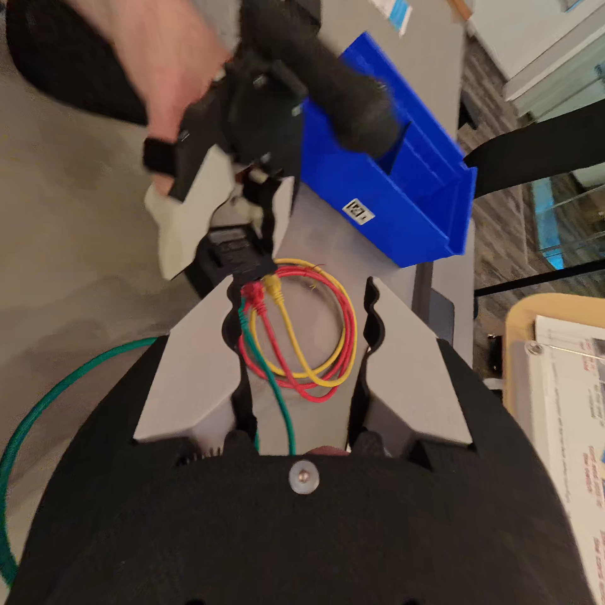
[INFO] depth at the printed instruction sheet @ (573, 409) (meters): 0.21
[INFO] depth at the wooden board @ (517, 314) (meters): 0.26
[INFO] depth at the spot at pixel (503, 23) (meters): 3.30
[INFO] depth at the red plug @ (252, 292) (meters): 0.23
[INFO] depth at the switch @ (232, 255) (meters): 0.21
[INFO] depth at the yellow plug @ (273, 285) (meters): 0.24
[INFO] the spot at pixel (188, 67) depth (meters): 0.16
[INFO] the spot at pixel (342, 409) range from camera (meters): 0.32
